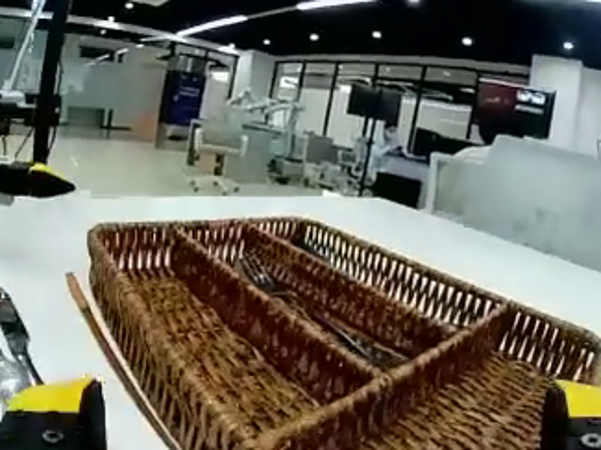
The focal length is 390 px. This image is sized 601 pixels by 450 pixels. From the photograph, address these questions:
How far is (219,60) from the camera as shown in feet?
16.811

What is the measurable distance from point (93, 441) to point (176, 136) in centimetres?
550.4

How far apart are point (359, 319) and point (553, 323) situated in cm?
15.9

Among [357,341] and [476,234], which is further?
[476,234]

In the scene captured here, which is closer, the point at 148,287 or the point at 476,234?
the point at 148,287

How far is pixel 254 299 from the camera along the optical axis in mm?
256

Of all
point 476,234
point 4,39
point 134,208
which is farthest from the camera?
point 4,39

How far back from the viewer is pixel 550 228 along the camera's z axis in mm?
820

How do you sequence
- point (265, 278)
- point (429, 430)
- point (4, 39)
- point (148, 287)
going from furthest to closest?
point (4, 39), point (265, 278), point (148, 287), point (429, 430)

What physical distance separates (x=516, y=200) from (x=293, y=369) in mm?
895

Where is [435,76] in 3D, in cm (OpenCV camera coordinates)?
(185.9, -204.9, 488.0)

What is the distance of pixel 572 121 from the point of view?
3563 mm

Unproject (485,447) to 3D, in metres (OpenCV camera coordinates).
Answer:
(0.104, 0.129, 0.179)

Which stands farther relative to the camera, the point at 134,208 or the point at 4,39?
the point at 4,39

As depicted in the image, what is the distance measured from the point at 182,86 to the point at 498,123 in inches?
161.86

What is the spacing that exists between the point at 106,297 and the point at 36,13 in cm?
53.6

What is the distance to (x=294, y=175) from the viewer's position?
5016 mm

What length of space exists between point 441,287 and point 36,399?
321 millimetres

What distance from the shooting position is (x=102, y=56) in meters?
4.727

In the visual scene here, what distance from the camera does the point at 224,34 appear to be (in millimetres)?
5018

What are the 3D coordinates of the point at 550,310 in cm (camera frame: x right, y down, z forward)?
(33.7, 11.9, 44.1)

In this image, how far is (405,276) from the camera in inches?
14.15

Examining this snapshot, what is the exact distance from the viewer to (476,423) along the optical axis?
20.1cm
